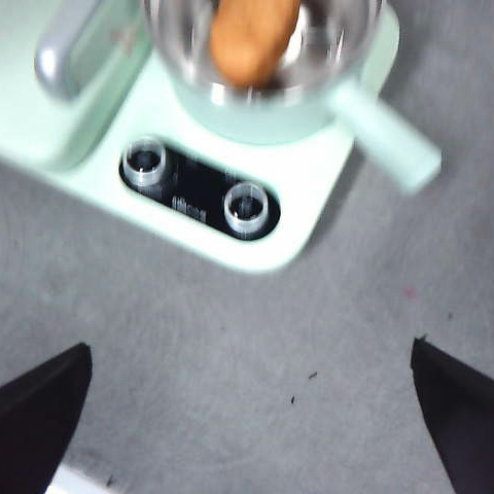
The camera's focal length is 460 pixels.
I'm the arm. In my wrist camera, how far is the potato at pixel column 252, row 39 above or below where I'm pointing? I need it in centimeters.
9 centimeters up.
I'm the arm. In my wrist camera, how far is the steamer at pixel column 269, row 103 above or below where I'm pointing? I need it in centimeters.
5 centimeters up.
What direction, left or right, puts the gripper in line with the steamer at pixel column 269, row 103?
Right.
